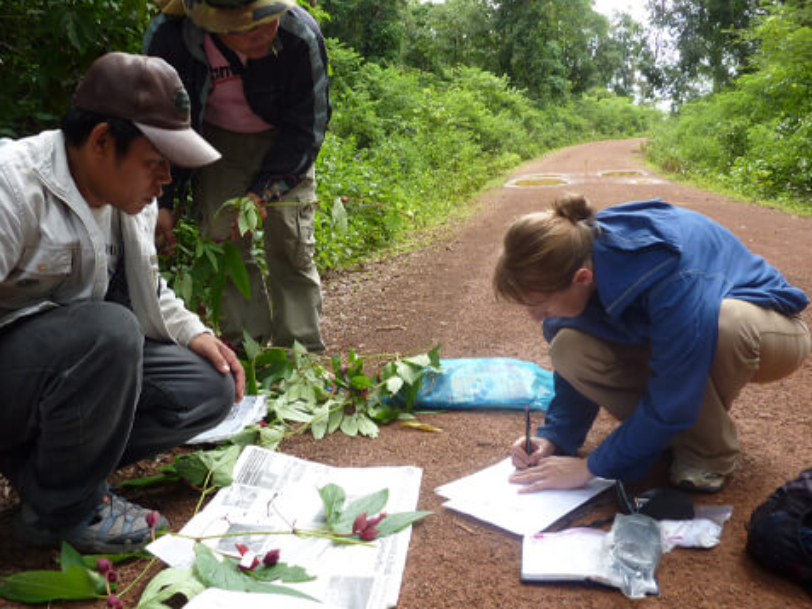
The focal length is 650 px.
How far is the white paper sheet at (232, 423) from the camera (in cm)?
229.7
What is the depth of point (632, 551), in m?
1.46
